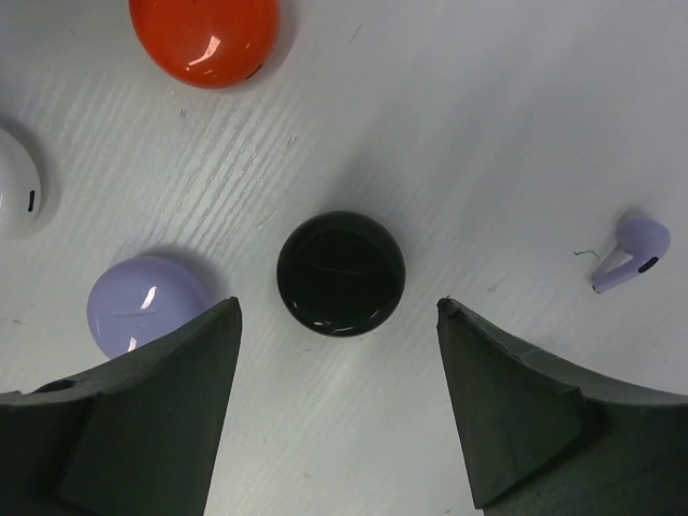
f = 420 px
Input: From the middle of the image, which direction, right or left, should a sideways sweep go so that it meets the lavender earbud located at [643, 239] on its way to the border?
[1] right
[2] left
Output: 1
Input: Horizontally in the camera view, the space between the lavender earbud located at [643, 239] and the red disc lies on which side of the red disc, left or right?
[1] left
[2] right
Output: 2
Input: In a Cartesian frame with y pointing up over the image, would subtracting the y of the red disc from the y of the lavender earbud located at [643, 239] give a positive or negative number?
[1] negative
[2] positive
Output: 1
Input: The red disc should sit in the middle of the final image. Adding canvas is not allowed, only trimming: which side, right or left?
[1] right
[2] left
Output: 1
